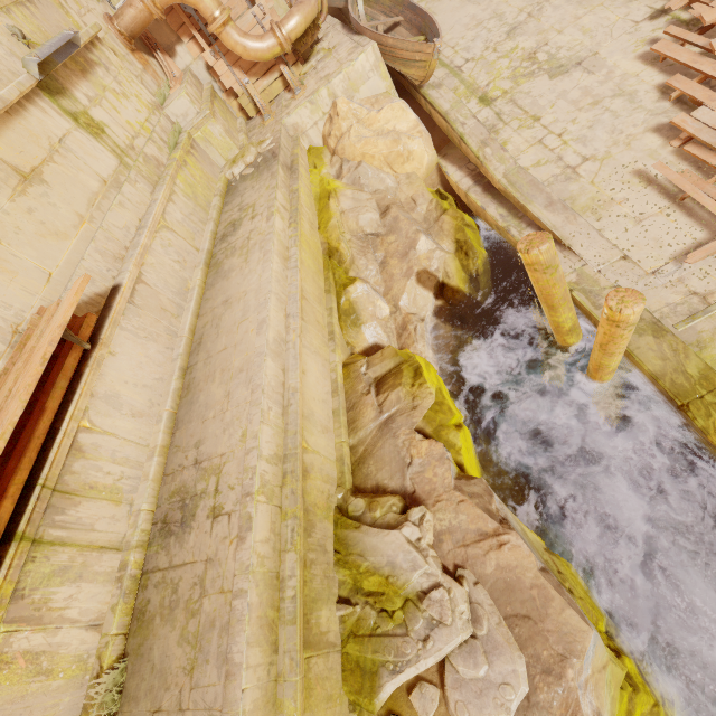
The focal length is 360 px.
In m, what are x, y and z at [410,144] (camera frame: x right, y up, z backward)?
(1.22, 4.99, -8.38)

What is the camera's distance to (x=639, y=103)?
630 cm

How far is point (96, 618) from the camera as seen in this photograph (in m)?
3.56

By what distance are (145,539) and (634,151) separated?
30.2ft

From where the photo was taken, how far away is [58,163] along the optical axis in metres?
5.32

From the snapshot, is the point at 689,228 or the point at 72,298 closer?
the point at 72,298

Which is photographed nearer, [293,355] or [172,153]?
[293,355]

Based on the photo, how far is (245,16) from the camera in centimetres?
885

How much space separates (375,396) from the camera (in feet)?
18.1

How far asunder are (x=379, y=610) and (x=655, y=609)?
3.61 m

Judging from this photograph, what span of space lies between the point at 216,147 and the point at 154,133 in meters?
1.51

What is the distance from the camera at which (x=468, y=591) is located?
3.66m

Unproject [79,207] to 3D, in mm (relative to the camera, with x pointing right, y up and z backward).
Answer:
(-4165, 2254, -5363)

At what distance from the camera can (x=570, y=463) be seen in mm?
5598

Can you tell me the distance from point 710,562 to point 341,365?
5461mm

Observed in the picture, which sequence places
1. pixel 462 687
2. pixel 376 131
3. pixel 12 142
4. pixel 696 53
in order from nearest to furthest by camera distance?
1. pixel 462 687
2. pixel 12 142
3. pixel 696 53
4. pixel 376 131

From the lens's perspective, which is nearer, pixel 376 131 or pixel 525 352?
pixel 525 352

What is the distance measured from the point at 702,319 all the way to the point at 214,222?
27.7ft

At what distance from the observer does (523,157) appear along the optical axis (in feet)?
23.0

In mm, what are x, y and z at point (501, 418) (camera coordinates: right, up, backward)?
(2536, -1076, -6316)

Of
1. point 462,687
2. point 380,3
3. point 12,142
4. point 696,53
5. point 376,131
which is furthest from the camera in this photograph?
point 380,3

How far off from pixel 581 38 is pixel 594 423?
7.81 metres

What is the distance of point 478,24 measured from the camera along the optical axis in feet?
29.1
